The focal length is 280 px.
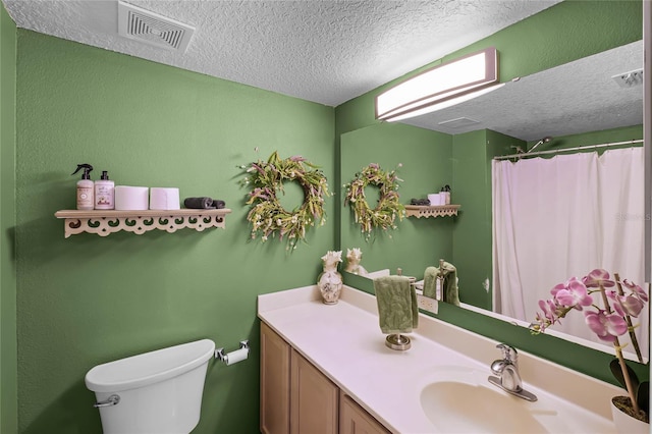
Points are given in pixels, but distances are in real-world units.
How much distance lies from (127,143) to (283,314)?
4.14 ft

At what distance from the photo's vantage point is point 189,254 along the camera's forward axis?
1.53 metres

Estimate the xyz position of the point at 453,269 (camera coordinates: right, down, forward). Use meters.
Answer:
(0.63, 0.26, 1.37)

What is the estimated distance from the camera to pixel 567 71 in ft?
3.24

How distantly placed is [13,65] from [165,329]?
1338 millimetres

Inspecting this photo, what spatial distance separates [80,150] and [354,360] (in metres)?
1.56

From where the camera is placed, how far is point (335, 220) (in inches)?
80.4

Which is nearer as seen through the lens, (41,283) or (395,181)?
(41,283)

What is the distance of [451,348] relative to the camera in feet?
4.25

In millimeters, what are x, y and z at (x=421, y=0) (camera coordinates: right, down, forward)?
(349, -794, 1013)

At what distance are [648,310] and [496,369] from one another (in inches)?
19.0

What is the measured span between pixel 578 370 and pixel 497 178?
0.75 m

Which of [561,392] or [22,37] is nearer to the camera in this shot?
[561,392]

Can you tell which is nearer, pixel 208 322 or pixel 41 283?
pixel 41 283

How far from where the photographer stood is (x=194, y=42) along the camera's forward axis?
1263 millimetres

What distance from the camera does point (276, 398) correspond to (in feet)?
5.00

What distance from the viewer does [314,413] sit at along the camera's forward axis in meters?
1.20

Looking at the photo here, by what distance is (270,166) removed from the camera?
1.73 meters

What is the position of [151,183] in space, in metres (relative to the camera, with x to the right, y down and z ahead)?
(-0.90, -0.17, 1.42)

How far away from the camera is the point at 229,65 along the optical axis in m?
1.47

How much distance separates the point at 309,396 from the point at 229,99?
5.36 ft
